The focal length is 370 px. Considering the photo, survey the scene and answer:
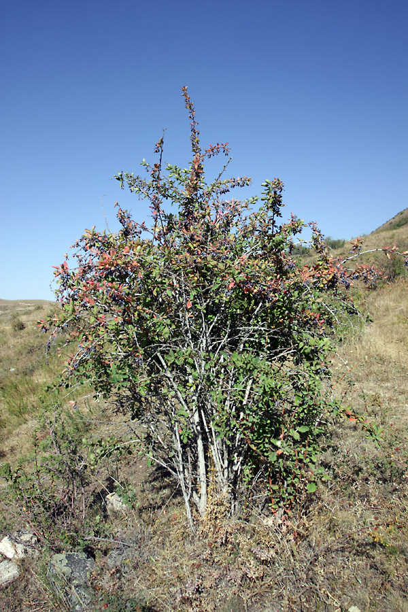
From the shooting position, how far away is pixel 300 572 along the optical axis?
2.47 m

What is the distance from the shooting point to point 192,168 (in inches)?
125

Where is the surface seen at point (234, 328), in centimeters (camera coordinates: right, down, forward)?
(27, 19, 319)

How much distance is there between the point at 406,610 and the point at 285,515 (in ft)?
3.01

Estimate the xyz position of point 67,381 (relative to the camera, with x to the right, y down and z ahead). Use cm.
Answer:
(-100, 55, 271)

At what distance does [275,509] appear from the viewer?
112 inches

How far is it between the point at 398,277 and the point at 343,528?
36.0ft

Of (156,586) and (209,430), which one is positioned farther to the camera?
(209,430)

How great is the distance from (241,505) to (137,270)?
6.89 ft

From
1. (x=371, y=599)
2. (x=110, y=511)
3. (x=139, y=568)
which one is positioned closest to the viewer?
(x=371, y=599)

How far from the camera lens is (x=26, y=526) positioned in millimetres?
3322

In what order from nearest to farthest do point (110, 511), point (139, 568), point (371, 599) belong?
point (371, 599), point (139, 568), point (110, 511)

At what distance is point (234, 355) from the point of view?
258 centimetres

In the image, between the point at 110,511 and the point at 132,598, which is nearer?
the point at 132,598

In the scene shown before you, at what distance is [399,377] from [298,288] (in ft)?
12.7

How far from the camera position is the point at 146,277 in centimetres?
279

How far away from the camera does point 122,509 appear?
3.55 m

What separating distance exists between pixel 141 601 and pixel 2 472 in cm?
161

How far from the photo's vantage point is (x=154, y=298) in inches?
113

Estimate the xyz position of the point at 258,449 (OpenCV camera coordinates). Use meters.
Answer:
(0.41, 1.07, 2.76)

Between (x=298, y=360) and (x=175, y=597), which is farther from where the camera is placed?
(x=298, y=360)

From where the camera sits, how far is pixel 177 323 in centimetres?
312

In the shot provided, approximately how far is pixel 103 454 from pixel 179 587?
107cm
